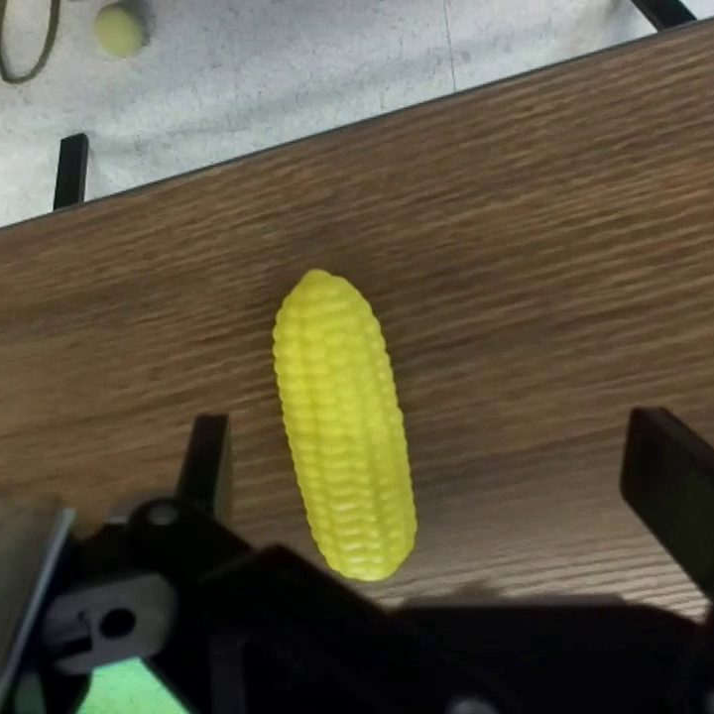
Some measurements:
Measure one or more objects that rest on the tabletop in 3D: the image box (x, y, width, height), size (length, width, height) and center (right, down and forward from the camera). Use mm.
1. yellow toy corn: [274, 270, 142, 311]; [78, 29, 43]; [-3, 15, 200] mm

